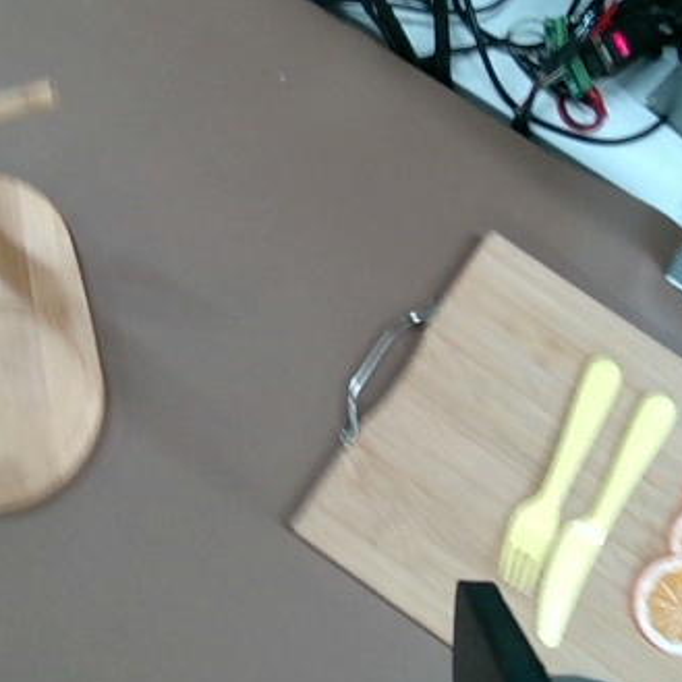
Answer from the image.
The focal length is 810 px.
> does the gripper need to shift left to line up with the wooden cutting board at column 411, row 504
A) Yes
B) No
B)
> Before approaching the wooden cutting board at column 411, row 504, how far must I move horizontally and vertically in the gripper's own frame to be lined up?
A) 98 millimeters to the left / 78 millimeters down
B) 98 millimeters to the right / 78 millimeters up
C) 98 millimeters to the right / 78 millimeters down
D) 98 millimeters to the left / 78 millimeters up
C)
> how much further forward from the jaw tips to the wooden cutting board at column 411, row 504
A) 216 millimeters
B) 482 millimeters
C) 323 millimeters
C)
